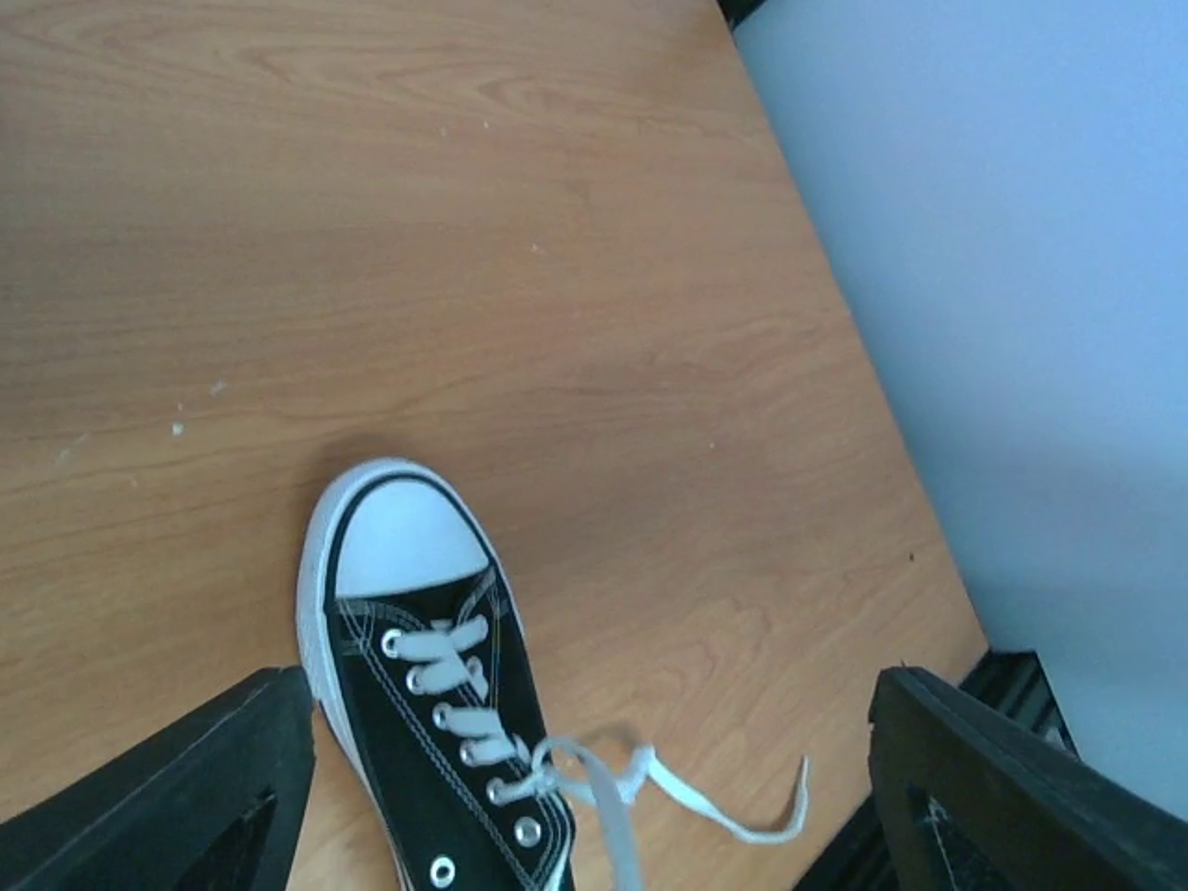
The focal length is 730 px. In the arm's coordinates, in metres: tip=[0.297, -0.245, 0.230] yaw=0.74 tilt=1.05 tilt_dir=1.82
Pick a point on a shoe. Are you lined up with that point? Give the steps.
Shoe: pixel (411, 632)
Going straight down, the gripper lands at: (193, 753)
Gap right in the image: about 0.057 m
Gap up in the image: about 0.043 m
Image right, in the arm's axes = (cos(yaw), sin(yaw)) = (cos(0.74), sin(0.74)) = (0.738, 0.674)
Image up, in the arm's axes = (-sin(yaw), cos(yaw)) = (-0.674, 0.738)
Move = gap right * image right + gap up * image up = 0.057 * (0.738, 0.674) + 0.043 * (-0.674, 0.738) = (0.013, 0.070) m
New position = tip + move = (0.297, -0.245) + (0.013, 0.070) = (0.310, -0.175) m
Length of the move = sqrt(0.013^2 + 0.070^2) = 0.071 m
Lined up (within 0.02 m)? 0.071 >= 0.02, so no
